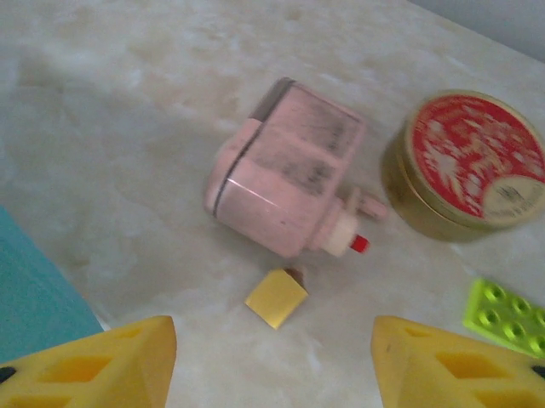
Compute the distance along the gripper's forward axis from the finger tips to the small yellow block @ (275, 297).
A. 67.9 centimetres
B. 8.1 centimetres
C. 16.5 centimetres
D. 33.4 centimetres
B
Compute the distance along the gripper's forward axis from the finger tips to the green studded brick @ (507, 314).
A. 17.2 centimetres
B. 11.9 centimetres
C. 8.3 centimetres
C
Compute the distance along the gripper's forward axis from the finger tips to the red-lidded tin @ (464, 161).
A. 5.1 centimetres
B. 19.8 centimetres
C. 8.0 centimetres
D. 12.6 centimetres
D
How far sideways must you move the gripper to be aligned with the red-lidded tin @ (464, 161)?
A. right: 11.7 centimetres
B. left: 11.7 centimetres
A
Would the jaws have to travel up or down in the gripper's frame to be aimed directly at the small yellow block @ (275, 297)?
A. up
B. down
B
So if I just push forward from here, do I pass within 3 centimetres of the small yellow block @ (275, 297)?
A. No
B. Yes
A
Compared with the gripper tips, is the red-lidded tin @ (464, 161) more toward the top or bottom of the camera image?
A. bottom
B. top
B
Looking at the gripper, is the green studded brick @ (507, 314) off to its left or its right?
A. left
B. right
B
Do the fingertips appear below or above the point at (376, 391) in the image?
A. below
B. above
B
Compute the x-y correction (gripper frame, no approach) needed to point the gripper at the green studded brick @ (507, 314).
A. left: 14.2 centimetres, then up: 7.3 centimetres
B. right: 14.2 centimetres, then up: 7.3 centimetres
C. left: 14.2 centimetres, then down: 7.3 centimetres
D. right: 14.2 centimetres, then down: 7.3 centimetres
D
